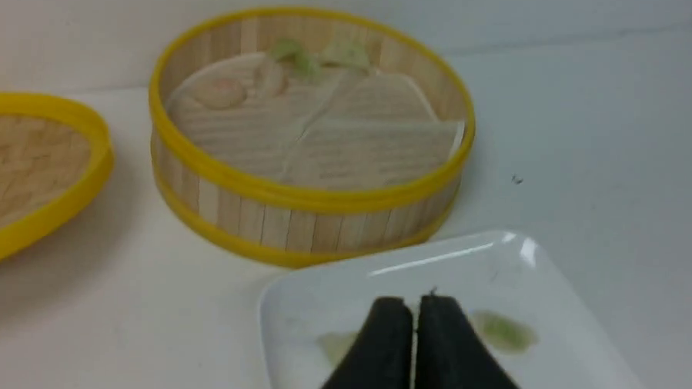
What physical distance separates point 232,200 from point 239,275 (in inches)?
2.23

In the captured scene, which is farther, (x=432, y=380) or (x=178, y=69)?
(x=178, y=69)

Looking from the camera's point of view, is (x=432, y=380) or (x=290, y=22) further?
(x=290, y=22)

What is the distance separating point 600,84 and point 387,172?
0.379m

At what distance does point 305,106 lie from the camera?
603 millimetres

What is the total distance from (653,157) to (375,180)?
33.8 centimetres

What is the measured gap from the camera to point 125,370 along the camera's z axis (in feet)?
1.421

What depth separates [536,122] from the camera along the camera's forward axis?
715 millimetres

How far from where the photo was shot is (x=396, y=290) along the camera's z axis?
0.499 meters

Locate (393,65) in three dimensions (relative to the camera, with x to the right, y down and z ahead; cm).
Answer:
(4.5, -12.3, 65.5)

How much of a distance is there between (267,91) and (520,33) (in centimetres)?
35.2

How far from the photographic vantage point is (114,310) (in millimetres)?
464

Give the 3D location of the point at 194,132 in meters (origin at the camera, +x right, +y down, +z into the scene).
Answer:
(-0.117, -0.048, 0.550)

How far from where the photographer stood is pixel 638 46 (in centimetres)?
89.1

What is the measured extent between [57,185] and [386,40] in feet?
1.047

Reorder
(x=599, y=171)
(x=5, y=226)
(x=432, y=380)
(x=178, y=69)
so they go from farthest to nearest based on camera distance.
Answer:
1. (x=599, y=171)
2. (x=178, y=69)
3. (x=5, y=226)
4. (x=432, y=380)

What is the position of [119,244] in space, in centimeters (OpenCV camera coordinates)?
(-15.8, 3.5, 50.6)

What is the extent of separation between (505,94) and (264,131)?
0.991 ft

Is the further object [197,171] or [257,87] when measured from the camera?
[257,87]

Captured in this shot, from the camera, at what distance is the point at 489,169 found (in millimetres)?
642

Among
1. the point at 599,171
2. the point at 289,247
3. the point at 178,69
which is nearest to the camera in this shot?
the point at 289,247

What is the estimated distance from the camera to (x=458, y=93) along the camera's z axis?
0.595m

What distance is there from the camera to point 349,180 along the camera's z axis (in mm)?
537
